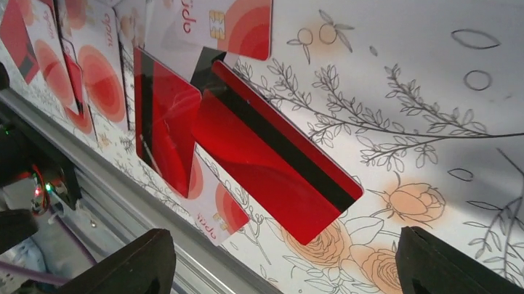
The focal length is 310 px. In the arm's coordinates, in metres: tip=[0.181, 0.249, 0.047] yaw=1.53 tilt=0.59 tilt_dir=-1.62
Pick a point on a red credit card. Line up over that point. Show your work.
Red credit card: at (299, 185)
Spot straight below the gripper: (346, 182)
Offset right in the picture ≈ -0.022 m
Offset up in the picture ≈ -0.009 m
Picture right, in the arm's axes = (cos(yaw), sin(yaw)) = (cos(1.53), sin(1.53)) = (0.041, 0.999)
Picture up, in the arm's axes = (-sin(yaw), cos(yaw)) = (-0.999, 0.041)
Move = offset right · picture right + offset up · picture up = -0.022 · (0.041, 0.999) + (-0.009) · (-0.999, 0.041) = (0.008, -0.022) m
New position = tip + move = (0.181, 0.249) + (0.008, -0.022) = (0.189, 0.227) m
Distance to move = √(0.008² + (-0.022)²) = 0.023 m
Lined up to begin with (within 0.02 m)? 0.023 ≥ 0.02, so no
